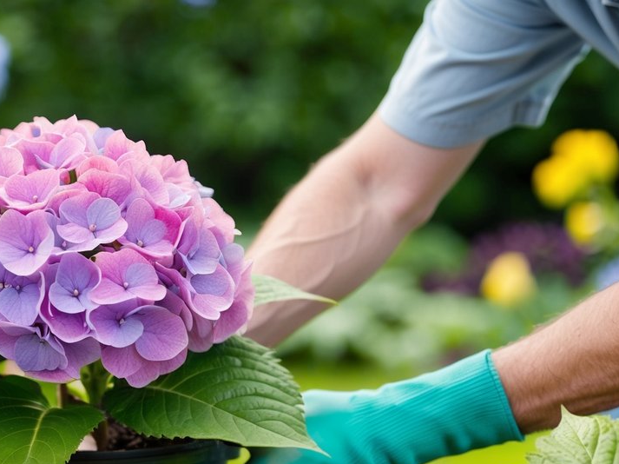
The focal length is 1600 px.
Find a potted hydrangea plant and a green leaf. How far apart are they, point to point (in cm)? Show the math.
Potted hydrangea plant: pixel (73, 353), depth ≈ 99.1 cm
Green leaf: pixel (220, 400), depth ≈ 102.5 cm
Offset in the image plane ≈ 9.7 cm
Depth offset = 102.5 - 99.1 = 3.4 cm
Distance = √(offset in the image plane² + depth offset²) = √(9.7² + 3.4²) = 10.3 cm
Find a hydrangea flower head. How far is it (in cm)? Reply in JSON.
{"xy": [64, 259], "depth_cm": 97.1}
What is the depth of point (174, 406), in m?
1.027
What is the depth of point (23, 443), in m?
1.002
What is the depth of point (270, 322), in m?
1.286
